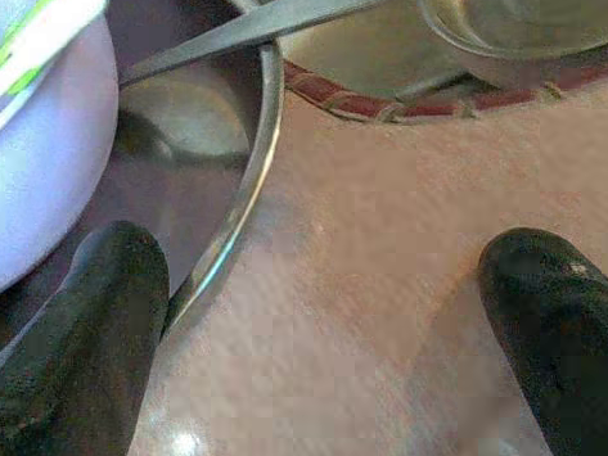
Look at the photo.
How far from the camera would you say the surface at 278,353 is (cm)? 12.2
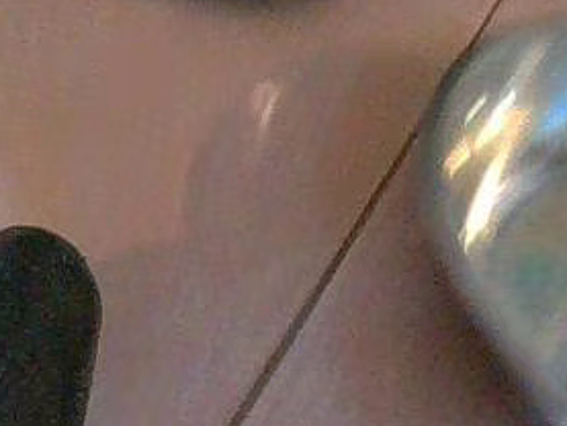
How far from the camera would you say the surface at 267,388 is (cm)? 15.0
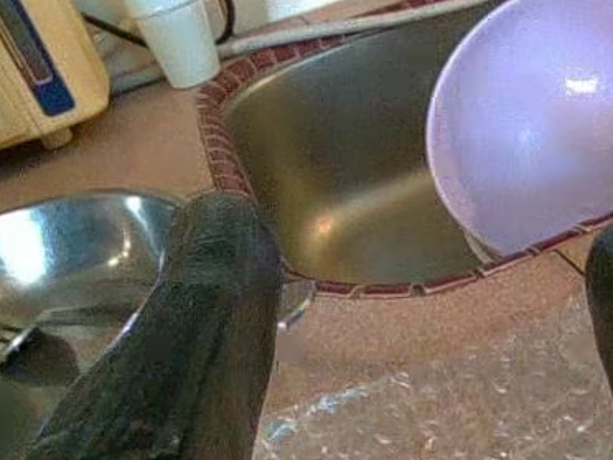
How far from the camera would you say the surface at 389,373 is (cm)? 19.4
